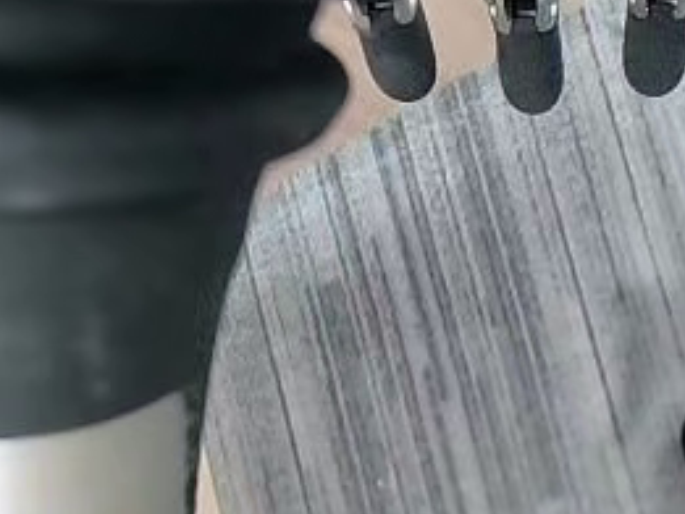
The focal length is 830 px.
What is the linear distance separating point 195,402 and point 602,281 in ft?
1.85

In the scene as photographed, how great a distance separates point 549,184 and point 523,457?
8.33 inches

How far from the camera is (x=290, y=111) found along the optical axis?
62 millimetres

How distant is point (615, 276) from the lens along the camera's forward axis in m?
0.60

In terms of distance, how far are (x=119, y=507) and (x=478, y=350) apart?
58.1 cm

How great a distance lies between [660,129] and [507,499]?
1.001 ft

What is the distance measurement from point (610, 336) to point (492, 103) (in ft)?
0.67

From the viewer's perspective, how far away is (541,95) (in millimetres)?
217

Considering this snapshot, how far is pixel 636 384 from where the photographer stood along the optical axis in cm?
58.8

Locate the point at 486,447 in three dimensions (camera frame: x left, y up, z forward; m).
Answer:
(-0.111, -0.148, 0.631)

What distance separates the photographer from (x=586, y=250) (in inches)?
23.90

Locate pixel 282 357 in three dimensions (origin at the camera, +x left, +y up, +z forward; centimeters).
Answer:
(4.9, -8.4, 70.4)

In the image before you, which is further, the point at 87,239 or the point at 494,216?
the point at 494,216

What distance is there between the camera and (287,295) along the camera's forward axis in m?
0.70

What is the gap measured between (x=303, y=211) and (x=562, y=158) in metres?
0.22

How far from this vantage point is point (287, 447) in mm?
698

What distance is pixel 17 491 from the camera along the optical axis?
0.07 metres

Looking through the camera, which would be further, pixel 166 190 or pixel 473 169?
pixel 473 169

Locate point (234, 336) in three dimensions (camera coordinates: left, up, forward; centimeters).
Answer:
(8.9, -6.8, 72.2)

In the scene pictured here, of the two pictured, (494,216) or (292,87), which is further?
(494,216)

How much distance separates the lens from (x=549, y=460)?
61.2 cm
